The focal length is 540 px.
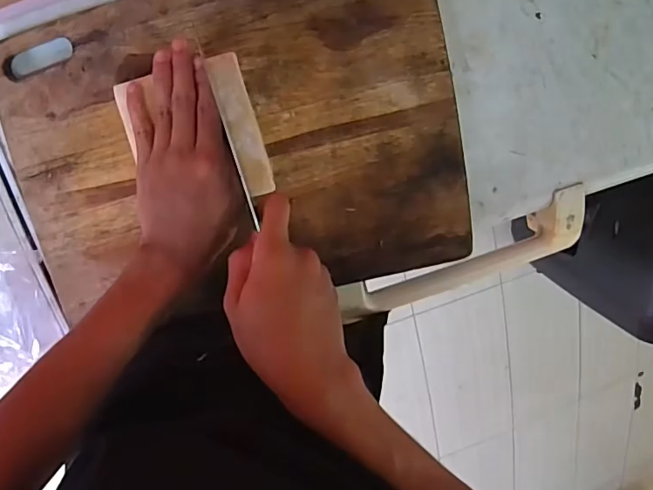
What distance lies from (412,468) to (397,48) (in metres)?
0.337

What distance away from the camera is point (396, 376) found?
1628 mm

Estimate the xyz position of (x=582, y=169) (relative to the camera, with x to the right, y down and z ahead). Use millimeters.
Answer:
(281, -87, 535)

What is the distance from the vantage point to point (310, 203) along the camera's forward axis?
47.3cm

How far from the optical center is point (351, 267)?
0.507m

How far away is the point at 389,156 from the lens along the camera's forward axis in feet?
1.550

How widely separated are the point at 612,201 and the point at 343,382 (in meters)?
0.891

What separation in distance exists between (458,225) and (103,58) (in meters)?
0.350

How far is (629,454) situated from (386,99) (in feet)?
7.326

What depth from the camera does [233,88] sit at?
0.397 meters

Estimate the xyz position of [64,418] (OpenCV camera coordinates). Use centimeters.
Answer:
(-18.4, 12.2, 33.3)

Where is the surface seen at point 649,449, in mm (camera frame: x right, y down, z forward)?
(1528, 855, 2007)

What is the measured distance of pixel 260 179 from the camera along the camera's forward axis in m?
0.420

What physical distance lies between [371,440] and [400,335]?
1.253 m

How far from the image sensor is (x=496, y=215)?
536mm

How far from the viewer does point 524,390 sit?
5.666 ft

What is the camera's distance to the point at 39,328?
46.0 cm

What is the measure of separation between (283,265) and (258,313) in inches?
1.38
